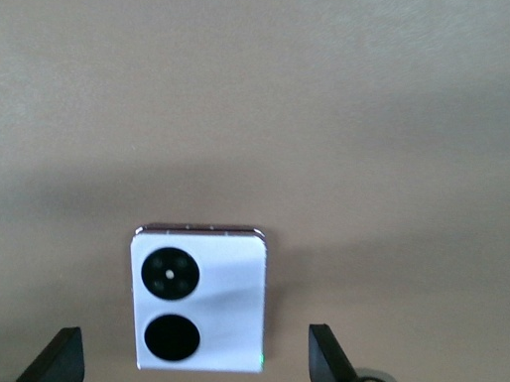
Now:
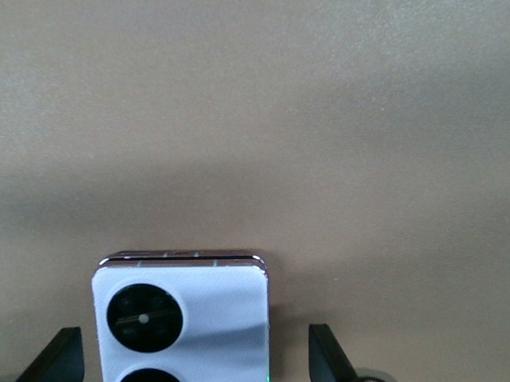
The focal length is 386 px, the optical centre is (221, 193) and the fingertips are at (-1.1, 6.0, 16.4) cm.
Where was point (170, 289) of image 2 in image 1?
[191, 252]
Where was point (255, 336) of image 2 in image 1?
[254, 293]
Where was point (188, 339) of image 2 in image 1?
[202, 292]
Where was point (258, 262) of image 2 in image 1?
[259, 235]
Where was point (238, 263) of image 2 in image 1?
[244, 234]
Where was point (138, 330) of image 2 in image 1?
[165, 283]
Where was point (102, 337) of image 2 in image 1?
[136, 289]
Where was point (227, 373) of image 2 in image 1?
[231, 320]
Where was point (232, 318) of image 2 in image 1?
[237, 278]
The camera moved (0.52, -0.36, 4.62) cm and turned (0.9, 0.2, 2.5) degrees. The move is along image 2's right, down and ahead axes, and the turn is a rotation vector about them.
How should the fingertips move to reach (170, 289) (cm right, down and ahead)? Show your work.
In image 1: (191, 252)
Lens distortion: small
Without the rotation = (191, 252) rotated by (-0.9, -0.2, -2.5) degrees = (192, 260)
Disparity in y = 260 - 289 = -29 px
Pixels from centre = 260 - 193 = 67 px
Depth = (focal length · move down - pixels from centre · move ahead) / disparity = (386 · (-0.36) - 67 · 4.62) / (-29) = (-138.96 - 309.54) / (-29) = -448.5 / (-29) = 15.5 cm
Right of the camera = (x - centre x) · depth / focal length = (170 - 221) · 15.5 / 386 = -2.0 cm
Down from the camera = (y - centre y) · depth / focal length = (289 - 193) · 15.5 / 386 = 3.9 cm
From the fingertips = (right, down, depth) - fingertips = (-2.0, 3.9, 15.5) - (-1.1, 6.0, 16.4) = (-0.9, -2.1, -0.9) cm
Is that point where the fingertips would close? no
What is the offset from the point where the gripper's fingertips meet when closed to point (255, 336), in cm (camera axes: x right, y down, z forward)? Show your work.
In image 1: (254, 293)
Lens distortion: small
Without the rotation = (254, 293) rotated by (-0.9, -0.2, -2.5) degrees = (257, 298)
Disparity in y = 298 - 336 = -38 px
Pixels from centre = 298 - 193 = 105 px
Depth = (focal length · move down - pixels from centre · move ahead) / disparity = (386 · (-0.36) - 105 · 4.62) / (-38) = (-138.96 - 485.1) / (-38) = -624.06 / (-38) = 16.4 cm
Right of the camera = (x - centre x) · depth / focal length = (255 - 221) · 16.4 / 386 = 1.4 cm
Down from the camera = (y - centre y) · depth / focal length = (336 - 193) · 16.4 / 386 = 6.1 cm
From the fingertips = (right, down, depth) - fingertips = (1.4, 6.1, 16.4) - (-1.1, 6.0, 16.4) = (2.5, 0.1, 0.0) cm
Is that point where the fingertips would close? maybe
